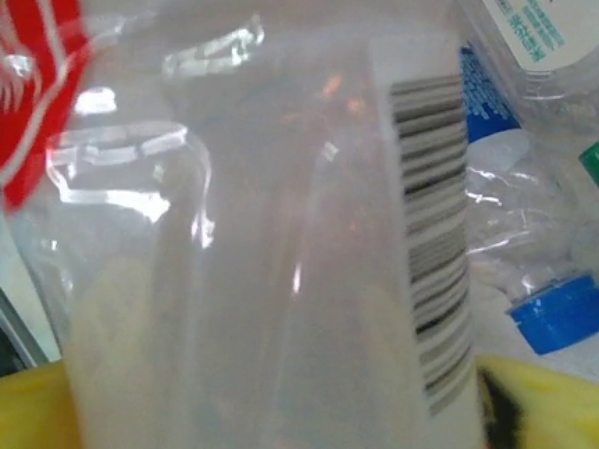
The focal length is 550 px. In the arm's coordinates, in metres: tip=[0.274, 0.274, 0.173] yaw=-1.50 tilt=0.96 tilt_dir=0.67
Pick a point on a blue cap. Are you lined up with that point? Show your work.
Blue cap: pixel (567, 312)
Where the gripper would land if lowered straight down: (284, 384)
Gap right in the image: about 0.019 m
Gap up in the image: about 0.016 m
Image right, in the arm's axes = (cos(yaw), sin(yaw)) = (cos(-1.50), sin(-1.50)) = (0.071, -0.997)
Image up, in the arm's axes = (-sin(yaw), cos(yaw)) = (0.997, 0.071)
Move = gap right * image right + gap up * image up = 0.019 * (0.071, -0.997) + 0.016 * (0.997, 0.071) = (0.017, -0.018) m
Target = tip + move = (0.274, 0.274) + (0.017, -0.018) = (0.291, 0.256) m
Distance to move = sqrt(0.017^2 + (-0.018)^2) = 0.025 m
Lined up (within 0.02 m)? 0.025 >= 0.02, so no
